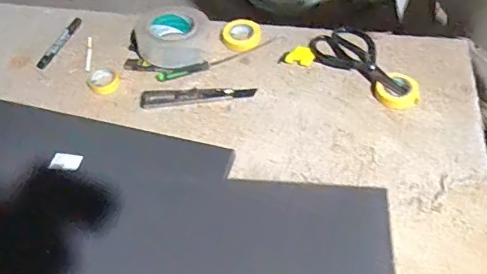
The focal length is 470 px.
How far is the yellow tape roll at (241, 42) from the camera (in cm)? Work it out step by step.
Edges: (220, 35), (261, 35)
True span across the view ≈ 7.2 cm
Span in the image = 261 − 220 = 41 px
Distance from the camera = focal length × true span ÷ span in the image = 470 × 7.2 ÷ 41 = 82.5 cm
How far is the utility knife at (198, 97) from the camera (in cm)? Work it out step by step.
Edges: (140, 100), (253, 95)
True span across the view ≈ 18.5 cm
Span in the image = √((253 − 140)² + (100 − 95)²) = 113 px
Distance from the camera = focal length × true span ÷ span in the image = 470 × 18.5 ÷ 113 = 76.9 cm
